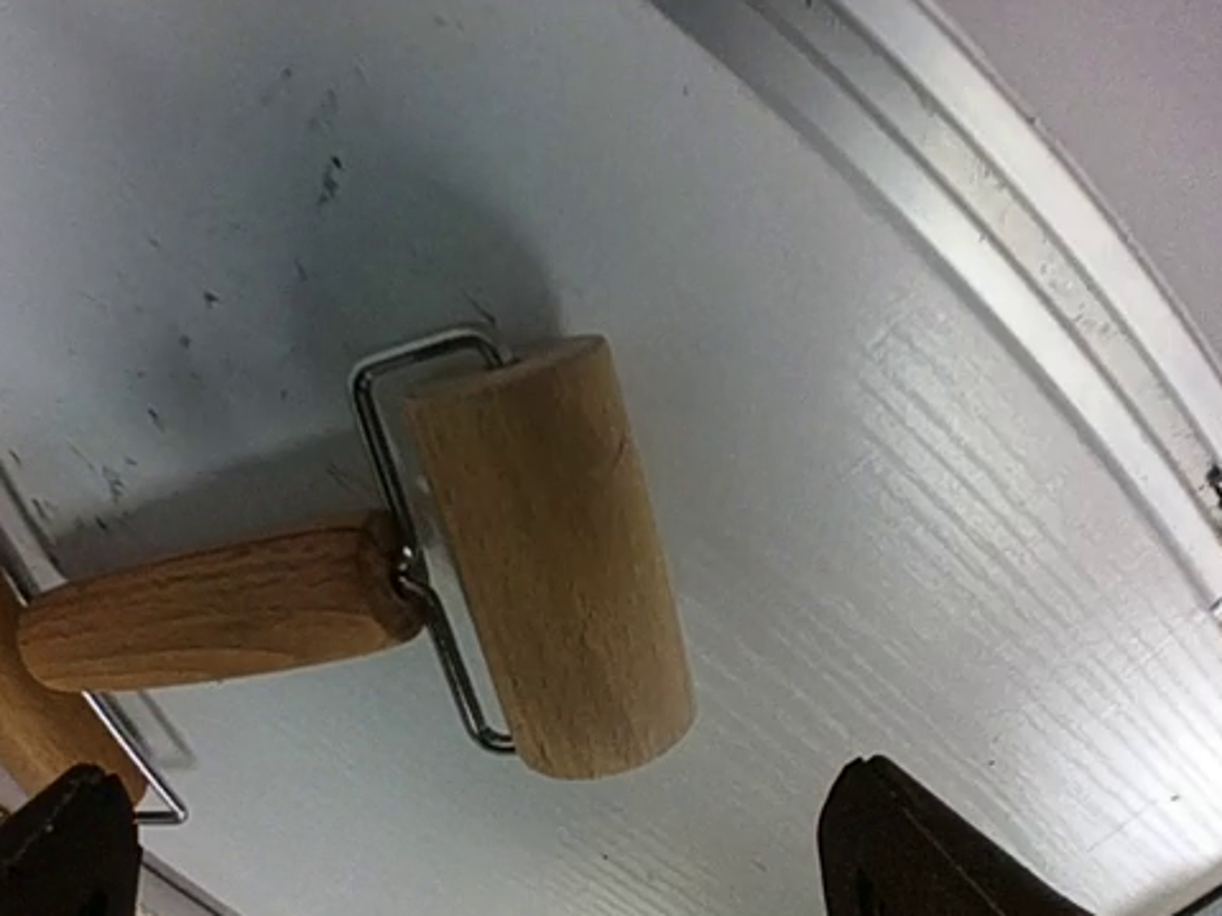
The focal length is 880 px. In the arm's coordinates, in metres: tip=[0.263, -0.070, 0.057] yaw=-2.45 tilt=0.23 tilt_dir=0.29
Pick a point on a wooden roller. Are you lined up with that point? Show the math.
Wooden roller: pixel (531, 460)
Going straight down, the gripper lands at: (542, 676)
Error right in the picture ≈ -0.003 m
Error up in the picture ≈ 0.031 m
Picture right, in the arm's axes = (cos(yaw), sin(yaw)) = (cos(-2.45), sin(-2.45)) = (-0.770, -0.638)
Picture up, in the arm's axes = (-sin(yaw), cos(yaw)) = (0.638, -0.770)
Move = error right × picture right + error up × picture up = -0.003 × (-0.770, -0.638) + 0.031 × (0.638, -0.770) = (0.022, -0.022) m
Goal = tip + move = (0.263, -0.070) + (0.022, -0.022) = (0.285, -0.092) m
Distance to move = √(0.022² + (-0.022)²) = 0.031 m
Lined up (within 0.02 m)? 0.031 ≥ 0.02, so no
